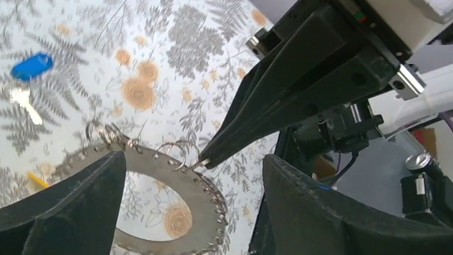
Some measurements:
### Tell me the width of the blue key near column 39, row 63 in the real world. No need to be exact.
Approximately 2 centimeters.

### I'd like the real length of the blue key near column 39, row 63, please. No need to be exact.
Approximately 5 centimeters.

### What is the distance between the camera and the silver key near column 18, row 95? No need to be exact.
Approximately 34 centimeters.

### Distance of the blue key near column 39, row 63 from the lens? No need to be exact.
Approximately 37 centimeters.

